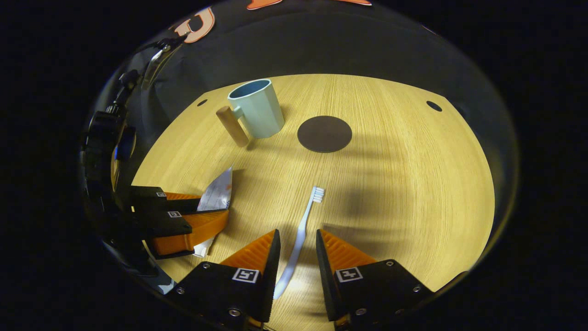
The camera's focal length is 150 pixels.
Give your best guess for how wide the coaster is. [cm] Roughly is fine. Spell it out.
Nine centimetres
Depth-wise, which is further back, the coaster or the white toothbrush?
The coaster
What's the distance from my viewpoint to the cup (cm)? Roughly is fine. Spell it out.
Seventeen centimetres
